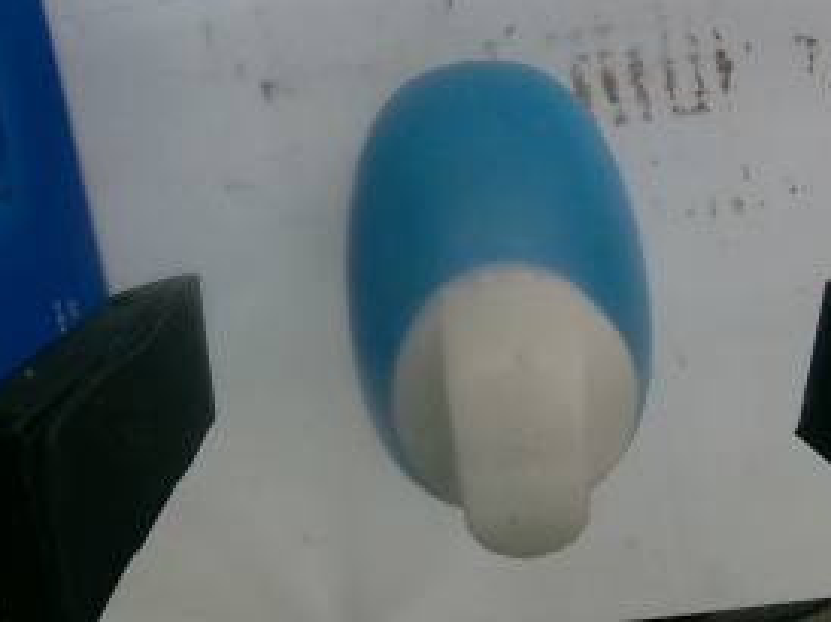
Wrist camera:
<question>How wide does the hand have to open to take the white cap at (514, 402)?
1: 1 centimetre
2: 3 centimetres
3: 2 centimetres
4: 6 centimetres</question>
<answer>2</answer>
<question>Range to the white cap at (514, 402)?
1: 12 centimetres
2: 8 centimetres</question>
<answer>2</answer>
